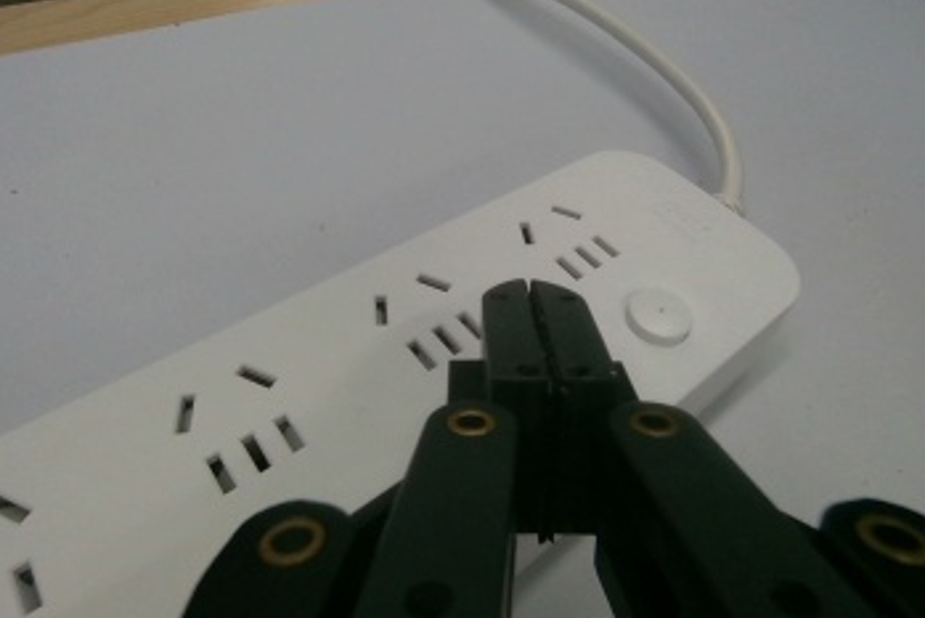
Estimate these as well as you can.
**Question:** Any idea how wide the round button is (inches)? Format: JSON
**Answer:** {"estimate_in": 0.6}

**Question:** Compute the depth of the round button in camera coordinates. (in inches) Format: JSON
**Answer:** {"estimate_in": 4.9}

